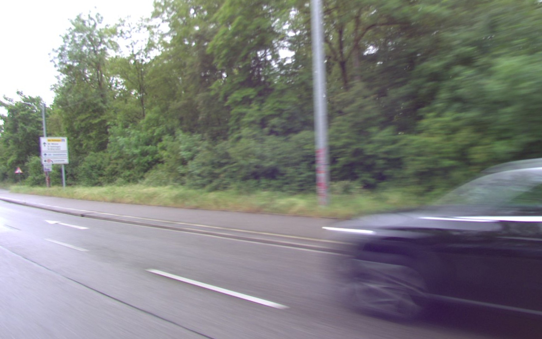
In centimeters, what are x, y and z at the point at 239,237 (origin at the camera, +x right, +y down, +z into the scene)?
(-77, 165, 939)

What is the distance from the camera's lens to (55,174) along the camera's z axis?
4169 cm

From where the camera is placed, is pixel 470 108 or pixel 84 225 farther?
pixel 84 225

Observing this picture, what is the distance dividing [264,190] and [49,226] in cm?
820

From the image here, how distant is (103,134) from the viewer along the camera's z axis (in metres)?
36.8

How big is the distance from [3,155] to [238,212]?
279 feet

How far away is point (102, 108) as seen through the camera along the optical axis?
118 feet

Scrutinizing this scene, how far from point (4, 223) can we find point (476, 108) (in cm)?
1823

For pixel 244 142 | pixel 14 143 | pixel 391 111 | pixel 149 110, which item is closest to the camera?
pixel 391 111

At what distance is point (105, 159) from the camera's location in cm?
3148

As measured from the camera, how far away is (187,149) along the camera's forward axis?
21205 mm

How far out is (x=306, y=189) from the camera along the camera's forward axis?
14.9 m

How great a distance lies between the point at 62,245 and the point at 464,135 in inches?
440

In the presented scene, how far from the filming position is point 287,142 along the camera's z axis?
61.2ft

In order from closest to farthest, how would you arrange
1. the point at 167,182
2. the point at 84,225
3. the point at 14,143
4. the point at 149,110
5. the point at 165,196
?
the point at 84,225, the point at 165,196, the point at 167,182, the point at 149,110, the point at 14,143

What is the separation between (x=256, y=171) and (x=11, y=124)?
71090 mm

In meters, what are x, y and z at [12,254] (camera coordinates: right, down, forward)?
(-5.74, 1.85, 8.59)

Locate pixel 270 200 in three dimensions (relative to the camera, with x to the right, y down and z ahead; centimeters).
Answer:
(-2, 111, 1376)

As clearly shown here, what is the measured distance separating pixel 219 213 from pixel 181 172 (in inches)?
259

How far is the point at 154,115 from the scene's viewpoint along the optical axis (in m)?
29.1

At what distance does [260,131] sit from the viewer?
17.6 metres

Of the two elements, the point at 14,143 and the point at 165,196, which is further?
the point at 14,143

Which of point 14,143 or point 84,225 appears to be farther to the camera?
point 14,143
